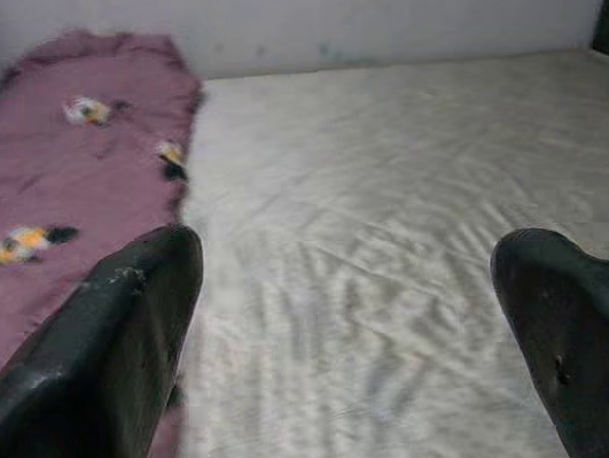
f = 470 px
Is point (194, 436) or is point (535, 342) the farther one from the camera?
Point (194, 436)

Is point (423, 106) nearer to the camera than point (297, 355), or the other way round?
Point (297, 355)

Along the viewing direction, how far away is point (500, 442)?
0.437 m

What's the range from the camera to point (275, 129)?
1.019 m

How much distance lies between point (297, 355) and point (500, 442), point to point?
0.225 m

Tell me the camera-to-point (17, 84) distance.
1.090 m

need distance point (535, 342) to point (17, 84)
1.278 m

